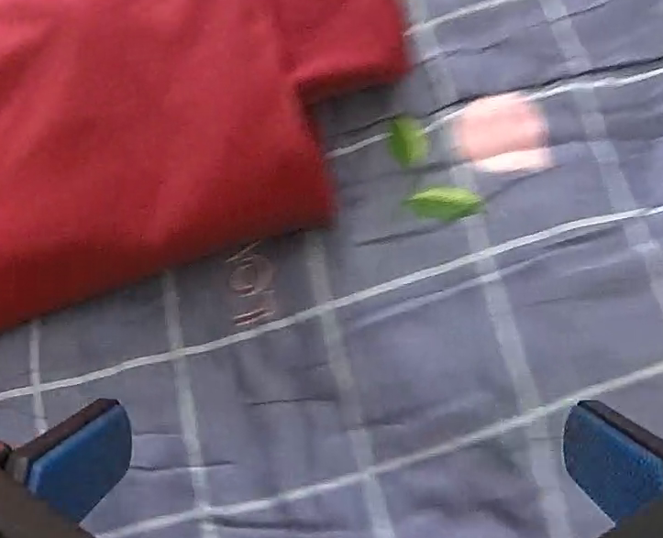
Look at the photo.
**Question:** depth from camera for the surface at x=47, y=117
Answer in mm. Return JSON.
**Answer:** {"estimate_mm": 289}

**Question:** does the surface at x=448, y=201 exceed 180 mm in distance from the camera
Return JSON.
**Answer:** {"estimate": true}

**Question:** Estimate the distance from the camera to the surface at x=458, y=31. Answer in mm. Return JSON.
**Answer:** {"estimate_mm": 308}

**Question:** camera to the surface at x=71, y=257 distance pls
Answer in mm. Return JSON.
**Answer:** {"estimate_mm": 276}

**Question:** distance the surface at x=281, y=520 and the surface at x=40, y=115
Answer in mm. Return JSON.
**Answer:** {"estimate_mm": 208}

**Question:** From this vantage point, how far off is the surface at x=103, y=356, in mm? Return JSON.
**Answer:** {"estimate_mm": 283}

